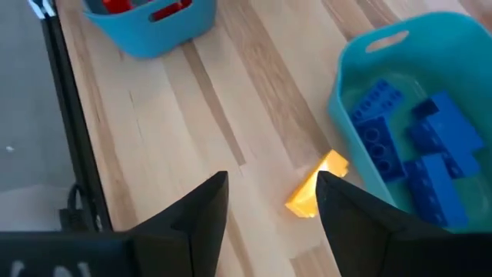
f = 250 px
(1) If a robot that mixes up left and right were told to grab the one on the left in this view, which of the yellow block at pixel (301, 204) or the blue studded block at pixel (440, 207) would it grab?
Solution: The blue studded block.
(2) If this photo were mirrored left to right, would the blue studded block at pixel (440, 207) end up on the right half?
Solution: No.
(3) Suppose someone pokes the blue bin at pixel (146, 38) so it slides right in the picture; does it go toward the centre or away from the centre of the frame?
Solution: Toward the centre.
